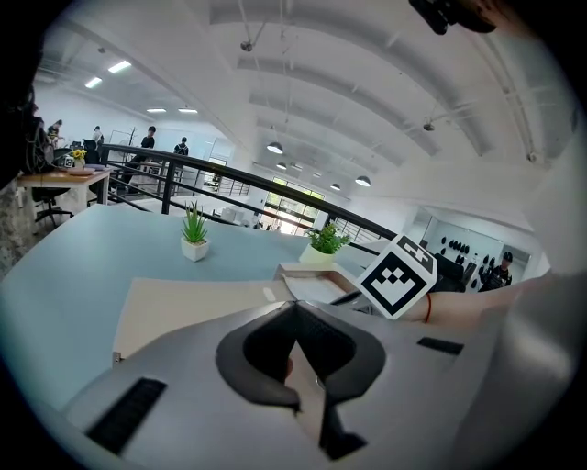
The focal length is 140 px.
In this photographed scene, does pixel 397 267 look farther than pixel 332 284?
No

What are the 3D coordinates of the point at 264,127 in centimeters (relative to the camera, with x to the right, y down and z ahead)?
(-119.8, -435.9, 467.3)

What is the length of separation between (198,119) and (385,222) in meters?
7.613

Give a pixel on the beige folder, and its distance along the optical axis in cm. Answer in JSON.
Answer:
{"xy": [183, 298], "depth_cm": 18.7}

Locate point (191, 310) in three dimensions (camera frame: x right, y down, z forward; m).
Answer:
(-0.164, 0.119, 0.176)

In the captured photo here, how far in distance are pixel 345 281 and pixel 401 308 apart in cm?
27.6

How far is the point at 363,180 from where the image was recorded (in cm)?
388.7

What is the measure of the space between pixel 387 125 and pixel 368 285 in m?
4.428

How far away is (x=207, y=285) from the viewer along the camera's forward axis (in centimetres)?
24.0

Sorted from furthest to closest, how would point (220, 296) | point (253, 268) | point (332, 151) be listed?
point (332, 151)
point (253, 268)
point (220, 296)

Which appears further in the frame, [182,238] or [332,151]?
[332,151]

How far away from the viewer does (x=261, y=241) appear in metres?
0.542

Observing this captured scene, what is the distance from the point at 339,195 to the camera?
6.620 m

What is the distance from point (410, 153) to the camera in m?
3.076

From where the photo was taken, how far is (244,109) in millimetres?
3441

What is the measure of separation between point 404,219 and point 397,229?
36.1 centimetres

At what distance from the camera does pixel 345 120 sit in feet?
10.431

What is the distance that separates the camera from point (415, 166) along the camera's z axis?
3.415m
